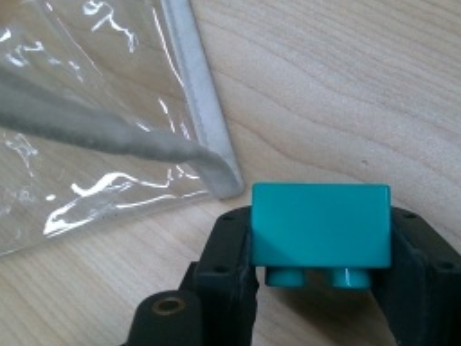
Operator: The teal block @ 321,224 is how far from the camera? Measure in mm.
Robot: 85
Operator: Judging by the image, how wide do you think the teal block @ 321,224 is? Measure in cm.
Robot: 1.8
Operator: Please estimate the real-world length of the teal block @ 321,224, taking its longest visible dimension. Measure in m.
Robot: 0.030
